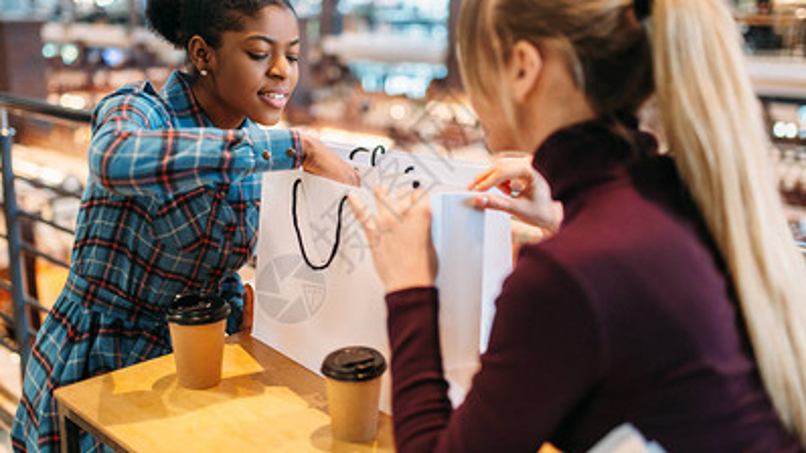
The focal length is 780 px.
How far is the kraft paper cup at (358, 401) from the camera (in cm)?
101.6
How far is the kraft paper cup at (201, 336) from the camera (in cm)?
115.2
